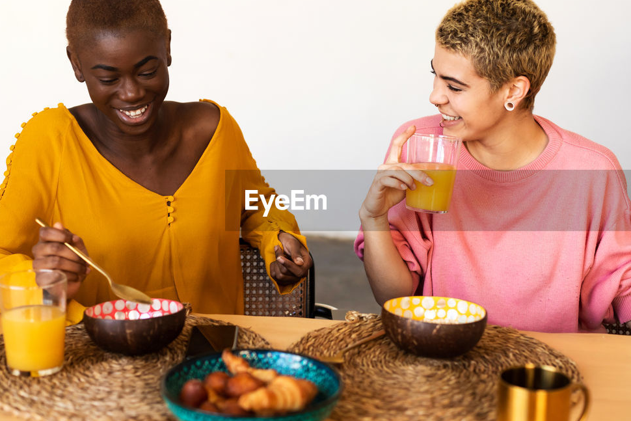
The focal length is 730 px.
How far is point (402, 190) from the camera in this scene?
1651 mm

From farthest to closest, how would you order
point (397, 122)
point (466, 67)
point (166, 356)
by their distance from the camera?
1. point (397, 122)
2. point (466, 67)
3. point (166, 356)

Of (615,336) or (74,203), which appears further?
(74,203)

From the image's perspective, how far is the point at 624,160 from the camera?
12.9ft

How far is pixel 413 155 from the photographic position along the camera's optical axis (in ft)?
5.17

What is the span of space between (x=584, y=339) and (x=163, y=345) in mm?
755

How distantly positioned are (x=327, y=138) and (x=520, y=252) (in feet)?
8.84

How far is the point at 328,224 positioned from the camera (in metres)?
4.59

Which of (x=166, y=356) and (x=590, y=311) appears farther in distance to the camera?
(x=590, y=311)

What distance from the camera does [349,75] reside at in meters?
4.24

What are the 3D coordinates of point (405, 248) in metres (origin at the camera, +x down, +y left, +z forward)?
(0.09, -0.22, 1.76)

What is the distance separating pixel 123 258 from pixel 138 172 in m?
0.21

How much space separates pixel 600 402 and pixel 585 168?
81 centimetres

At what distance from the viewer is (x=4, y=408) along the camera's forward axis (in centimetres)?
99

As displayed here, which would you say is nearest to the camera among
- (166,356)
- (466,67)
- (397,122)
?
(166,356)

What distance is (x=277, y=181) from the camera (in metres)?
4.39

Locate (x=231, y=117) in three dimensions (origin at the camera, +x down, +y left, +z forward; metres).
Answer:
(-0.24, 0.22, 1.94)

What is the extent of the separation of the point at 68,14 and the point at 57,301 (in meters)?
0.73

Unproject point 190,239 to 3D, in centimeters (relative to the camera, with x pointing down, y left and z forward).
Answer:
(7, 30, 181)

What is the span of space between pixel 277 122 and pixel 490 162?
2.68 meters

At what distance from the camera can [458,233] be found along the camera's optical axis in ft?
5.76

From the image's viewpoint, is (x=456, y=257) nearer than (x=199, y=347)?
No

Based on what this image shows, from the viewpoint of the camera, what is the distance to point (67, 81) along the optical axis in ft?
15.1
